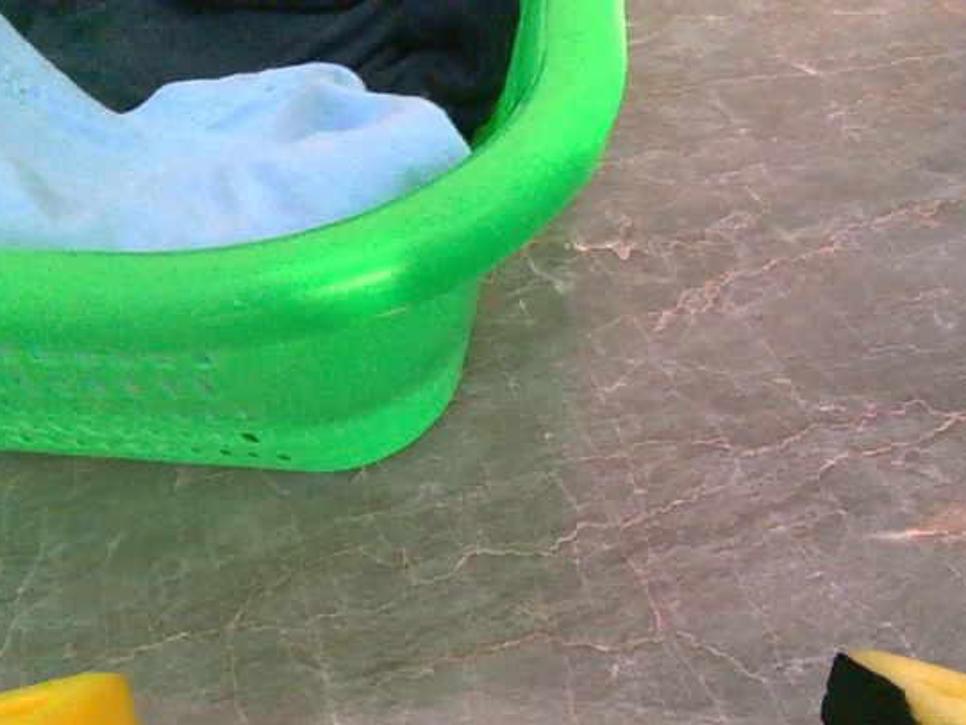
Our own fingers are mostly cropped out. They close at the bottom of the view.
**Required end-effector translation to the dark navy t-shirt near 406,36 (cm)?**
Left by 2.7 centimeters / up by 9.0 centimeters / forward by 21.8 centimeters

